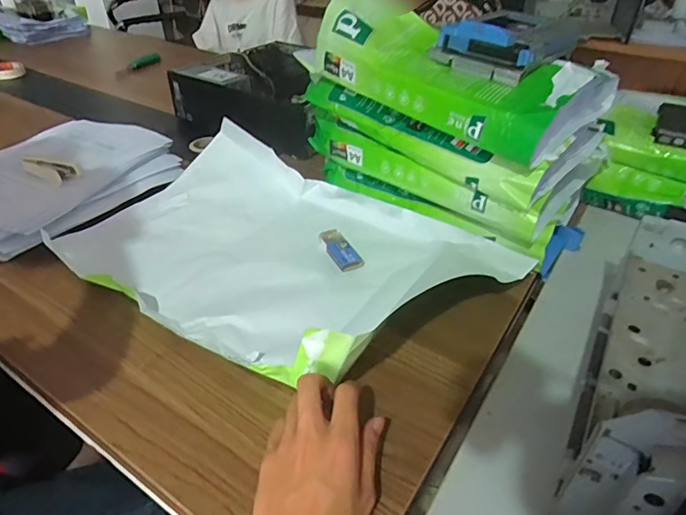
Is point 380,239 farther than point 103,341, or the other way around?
point 380,239

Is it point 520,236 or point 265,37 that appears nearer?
point 520,236

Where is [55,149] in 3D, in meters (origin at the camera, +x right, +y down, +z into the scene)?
(-0.448, -0.168, 0.737)

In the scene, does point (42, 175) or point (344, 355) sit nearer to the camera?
point (344, 355)

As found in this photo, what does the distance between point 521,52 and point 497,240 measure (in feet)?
0.74

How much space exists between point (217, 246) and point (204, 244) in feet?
0.07

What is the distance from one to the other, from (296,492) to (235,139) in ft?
1.83

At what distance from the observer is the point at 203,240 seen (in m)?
0.68

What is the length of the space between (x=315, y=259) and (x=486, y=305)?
0.734ft

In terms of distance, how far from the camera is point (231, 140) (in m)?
0.75

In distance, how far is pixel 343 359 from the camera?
0.39 metres

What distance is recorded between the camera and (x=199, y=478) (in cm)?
39.3

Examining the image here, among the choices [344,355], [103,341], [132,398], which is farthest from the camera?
[103,341]

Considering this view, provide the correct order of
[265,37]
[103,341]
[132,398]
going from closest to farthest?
[132,398] → [103,341] → [265,37]

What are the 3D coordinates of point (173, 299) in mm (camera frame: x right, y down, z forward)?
(-200, 50, 562)

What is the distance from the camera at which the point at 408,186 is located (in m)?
0.65

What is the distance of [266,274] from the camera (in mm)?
598

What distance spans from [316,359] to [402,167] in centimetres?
33.6

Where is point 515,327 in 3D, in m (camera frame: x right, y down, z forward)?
(0.194, 0.079, 0.538)

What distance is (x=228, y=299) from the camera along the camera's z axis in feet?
1.83

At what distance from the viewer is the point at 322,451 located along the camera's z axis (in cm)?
34.5

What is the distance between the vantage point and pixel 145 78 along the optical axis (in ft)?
4.36

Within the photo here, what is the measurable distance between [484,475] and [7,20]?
200.7cm
